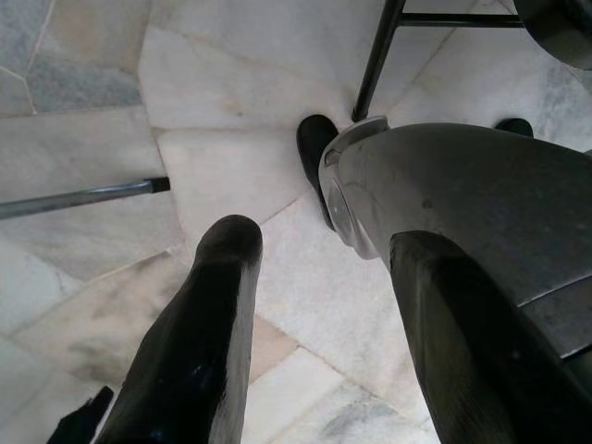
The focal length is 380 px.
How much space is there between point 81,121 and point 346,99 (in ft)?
1.338

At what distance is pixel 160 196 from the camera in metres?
0.606

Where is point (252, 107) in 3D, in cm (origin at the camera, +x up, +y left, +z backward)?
(17.0, 7.4, -58.0)

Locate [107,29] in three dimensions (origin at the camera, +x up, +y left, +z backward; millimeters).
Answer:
(276, 281, -548)

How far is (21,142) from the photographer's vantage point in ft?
1.910

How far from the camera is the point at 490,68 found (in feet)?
1.886

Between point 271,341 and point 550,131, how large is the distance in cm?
57.4

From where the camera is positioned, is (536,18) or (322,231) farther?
(322,231)

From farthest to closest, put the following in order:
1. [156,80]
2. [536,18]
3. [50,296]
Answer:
[50,296] → [156,80] → [536,18]

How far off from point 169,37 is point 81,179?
260 millimetres

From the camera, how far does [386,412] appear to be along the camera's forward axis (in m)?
0.706

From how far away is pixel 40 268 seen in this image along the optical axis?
2.059 feet

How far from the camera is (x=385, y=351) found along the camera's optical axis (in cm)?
67.3

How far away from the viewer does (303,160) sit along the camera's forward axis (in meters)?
0.574

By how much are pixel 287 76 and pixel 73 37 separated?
1.037ft

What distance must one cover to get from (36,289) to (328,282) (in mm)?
496

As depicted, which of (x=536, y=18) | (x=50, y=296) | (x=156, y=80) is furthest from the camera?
(x=50, y=296)

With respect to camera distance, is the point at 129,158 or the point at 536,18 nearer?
the point at 536,18

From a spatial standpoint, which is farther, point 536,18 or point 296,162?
point 296,162

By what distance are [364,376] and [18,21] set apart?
0.786 meters

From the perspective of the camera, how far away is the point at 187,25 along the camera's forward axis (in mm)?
550

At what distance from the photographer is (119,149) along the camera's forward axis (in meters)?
0.588

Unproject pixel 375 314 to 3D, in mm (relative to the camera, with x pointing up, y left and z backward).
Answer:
(-167, -130, -656)
